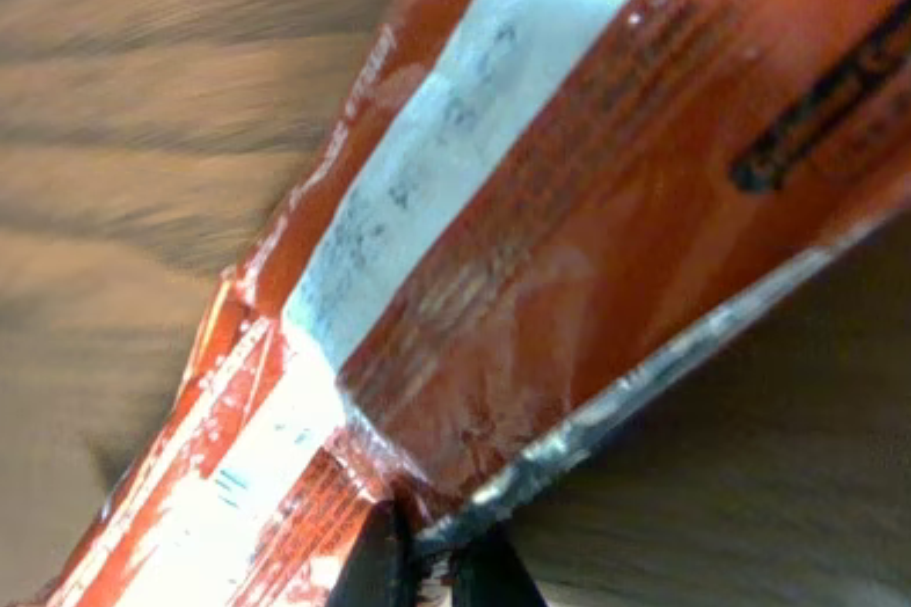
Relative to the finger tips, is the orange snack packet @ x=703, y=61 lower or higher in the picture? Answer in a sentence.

The orange snack packet @ x=703, y=61 is higher in the picture.

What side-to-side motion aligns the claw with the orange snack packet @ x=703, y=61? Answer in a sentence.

Taken left-right from the claw, the orange snack packet is located 0.026m to the right.

